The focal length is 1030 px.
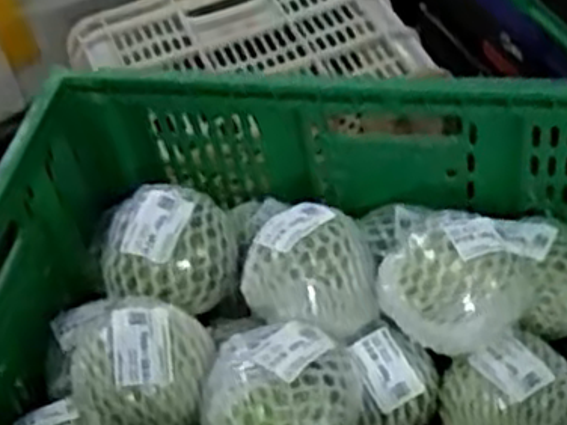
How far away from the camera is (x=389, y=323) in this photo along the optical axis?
0.806 m

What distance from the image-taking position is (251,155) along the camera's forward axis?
3.158 ft

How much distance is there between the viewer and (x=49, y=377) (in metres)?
0.849

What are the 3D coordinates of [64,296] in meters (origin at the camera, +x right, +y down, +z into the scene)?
(-0.190, 0.073, 0.908)

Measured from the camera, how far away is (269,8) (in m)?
1.333

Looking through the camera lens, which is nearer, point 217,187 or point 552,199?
point 552,199

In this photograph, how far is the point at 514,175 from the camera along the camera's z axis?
2.865 ft

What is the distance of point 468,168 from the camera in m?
0.874

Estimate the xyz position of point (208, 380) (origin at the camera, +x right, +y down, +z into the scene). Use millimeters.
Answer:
(-53, 119, 727)

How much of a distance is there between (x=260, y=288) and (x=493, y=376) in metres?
0.190

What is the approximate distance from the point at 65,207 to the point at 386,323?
30.4cm

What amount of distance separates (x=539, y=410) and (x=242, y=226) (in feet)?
0.988

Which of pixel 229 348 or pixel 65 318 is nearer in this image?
pixel 229 348

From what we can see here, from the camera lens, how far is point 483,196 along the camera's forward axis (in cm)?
89.9

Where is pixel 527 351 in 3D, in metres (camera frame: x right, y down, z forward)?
(0.186, 0.107, 0.770)

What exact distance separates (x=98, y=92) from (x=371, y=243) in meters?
0.271

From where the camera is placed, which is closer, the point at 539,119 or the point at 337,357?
the point at 337,357

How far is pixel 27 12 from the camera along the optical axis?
1.696 meters

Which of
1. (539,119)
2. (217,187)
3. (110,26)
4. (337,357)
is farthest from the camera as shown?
(110,26)

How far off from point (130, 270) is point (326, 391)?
0.669 feet

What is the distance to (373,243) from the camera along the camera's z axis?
839 mm

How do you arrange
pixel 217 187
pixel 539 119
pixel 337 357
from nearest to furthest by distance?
pixel 337 357, pixel 539 119, pixel 217 187

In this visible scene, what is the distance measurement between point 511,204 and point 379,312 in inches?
7.06
